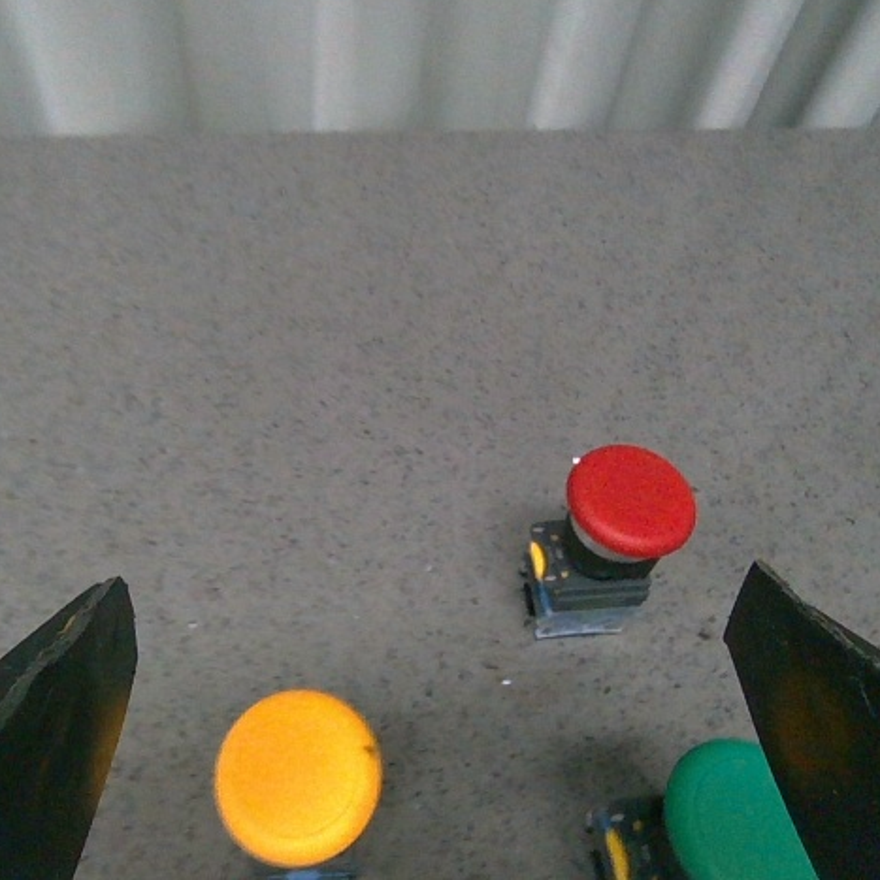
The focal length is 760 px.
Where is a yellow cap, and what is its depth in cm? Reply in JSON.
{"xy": [300, 762], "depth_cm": 17.3}
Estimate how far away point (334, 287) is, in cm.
39.3
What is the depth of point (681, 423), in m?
0.340
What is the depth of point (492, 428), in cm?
33.4
